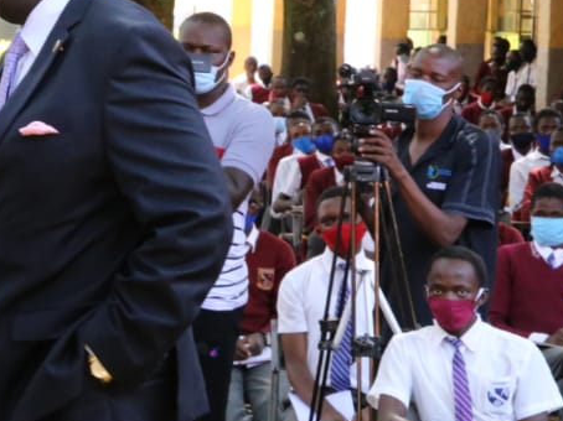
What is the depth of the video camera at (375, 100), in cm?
618.4
